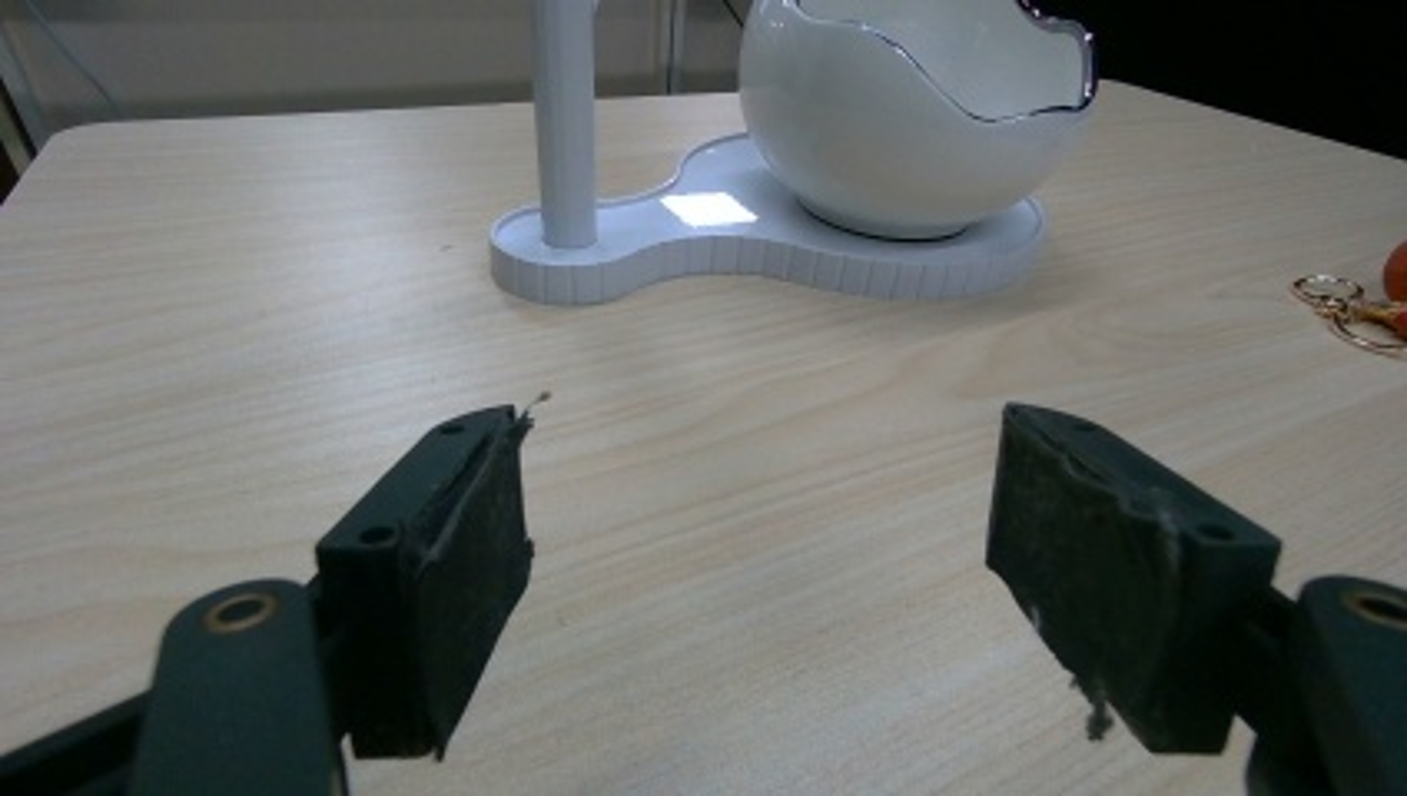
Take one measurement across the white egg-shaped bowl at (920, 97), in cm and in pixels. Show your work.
True size ≈ 11.9 cm
Edges: (748, 119), (1086, 119)
Size in the image = 1086 - 748 = 338 px
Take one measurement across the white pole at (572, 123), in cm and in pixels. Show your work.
True size ≈ 1.8 cm
Edges: (539, 124), (592, 123)
Size in the image = √((592 - 539)² + (124 - 123)²) = 53 px
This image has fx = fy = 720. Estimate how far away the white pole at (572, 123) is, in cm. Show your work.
Distance = focal length · true size / size in the image = 720 · 1.8 / 53 = 24.5 cm
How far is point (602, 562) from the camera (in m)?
0.165
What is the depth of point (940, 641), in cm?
15.5
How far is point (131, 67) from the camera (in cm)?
121.3
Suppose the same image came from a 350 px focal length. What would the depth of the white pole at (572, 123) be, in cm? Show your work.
Distance = focal length · true size / size in the image = 350 · 1.8 / 53 = 11.9 cm
